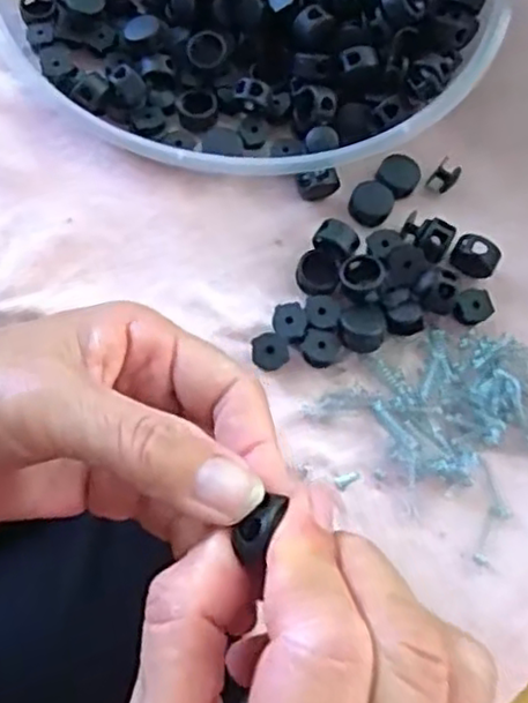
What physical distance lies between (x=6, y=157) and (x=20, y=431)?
0.146 metres

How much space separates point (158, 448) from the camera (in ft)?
0.629

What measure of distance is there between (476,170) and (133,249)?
0.487ft

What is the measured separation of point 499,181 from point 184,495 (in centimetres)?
19.9

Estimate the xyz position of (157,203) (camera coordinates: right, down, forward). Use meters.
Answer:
(-0.045, -0.063, 0.296)

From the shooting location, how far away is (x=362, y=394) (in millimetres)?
283

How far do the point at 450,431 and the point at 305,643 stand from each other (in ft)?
0.443

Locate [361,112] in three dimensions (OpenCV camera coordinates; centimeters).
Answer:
(4.0, -10.1, 29.4)

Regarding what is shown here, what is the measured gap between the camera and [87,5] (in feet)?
0.957

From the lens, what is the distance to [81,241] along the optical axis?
0.932ft

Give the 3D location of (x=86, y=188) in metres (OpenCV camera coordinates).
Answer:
(-0.075, -0.069, 0.291)

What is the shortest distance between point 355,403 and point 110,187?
130mm

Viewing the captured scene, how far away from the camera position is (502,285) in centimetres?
29.8

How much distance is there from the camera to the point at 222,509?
19.0 centimetres

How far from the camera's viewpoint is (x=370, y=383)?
0.285m

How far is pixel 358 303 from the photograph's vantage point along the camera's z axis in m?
0.285

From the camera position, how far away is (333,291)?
0.937ft
